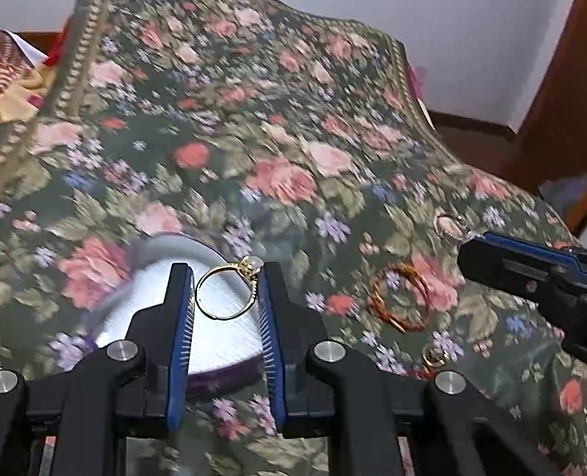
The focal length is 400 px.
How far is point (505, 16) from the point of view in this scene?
1653 millimetres

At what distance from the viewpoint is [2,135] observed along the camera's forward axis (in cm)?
30.3

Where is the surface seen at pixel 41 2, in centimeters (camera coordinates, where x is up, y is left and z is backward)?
(89.7, 96.0, -110.2)

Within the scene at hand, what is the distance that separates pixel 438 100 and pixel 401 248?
192.8cm

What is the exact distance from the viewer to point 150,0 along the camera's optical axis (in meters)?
0.594

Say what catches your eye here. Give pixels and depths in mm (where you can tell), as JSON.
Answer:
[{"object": "heart-shaped purple tin", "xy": [156, 297]}, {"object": "orange beaded bracelet", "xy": [401, 301]}, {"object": "floral bedspread", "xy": [227, 122], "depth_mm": 387}, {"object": "gold ring", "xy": [225, 293]}, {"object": "silver ring", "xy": [451, 227]}]

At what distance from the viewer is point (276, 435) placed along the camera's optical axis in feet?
0.675

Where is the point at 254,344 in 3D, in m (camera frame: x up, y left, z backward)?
(-0.059, 0.020, -0.214)

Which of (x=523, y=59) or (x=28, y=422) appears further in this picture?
(x=523, y=59)

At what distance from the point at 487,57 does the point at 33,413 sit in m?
2.314

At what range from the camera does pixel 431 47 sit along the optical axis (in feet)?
5.637

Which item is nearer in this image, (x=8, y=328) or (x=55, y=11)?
(x=8, y=328)

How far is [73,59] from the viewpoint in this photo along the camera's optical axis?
0.490 metres

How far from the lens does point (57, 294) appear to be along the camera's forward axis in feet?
0.709

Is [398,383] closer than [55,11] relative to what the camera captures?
Yes

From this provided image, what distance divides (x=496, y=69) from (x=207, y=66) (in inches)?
76.52

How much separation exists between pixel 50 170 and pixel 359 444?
30.6 centimetres

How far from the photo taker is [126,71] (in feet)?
1.661
